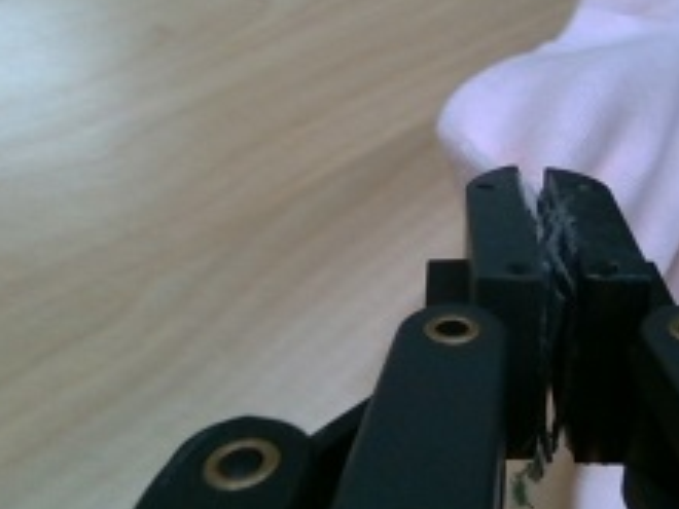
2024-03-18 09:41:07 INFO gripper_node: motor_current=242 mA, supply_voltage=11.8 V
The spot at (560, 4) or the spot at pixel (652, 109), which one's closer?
Going with the spot at pixel (652, 109).

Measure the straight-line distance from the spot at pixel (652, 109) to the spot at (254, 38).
Just about 15.2 cm.

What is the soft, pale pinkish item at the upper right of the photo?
A piece of fabric.

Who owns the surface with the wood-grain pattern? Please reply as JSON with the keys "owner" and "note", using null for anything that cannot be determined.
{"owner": null, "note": "The owner cannot be determined from the photo."}

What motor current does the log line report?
The log line reports a motor current of 242 mA.

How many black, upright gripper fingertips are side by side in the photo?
Two fingertips.

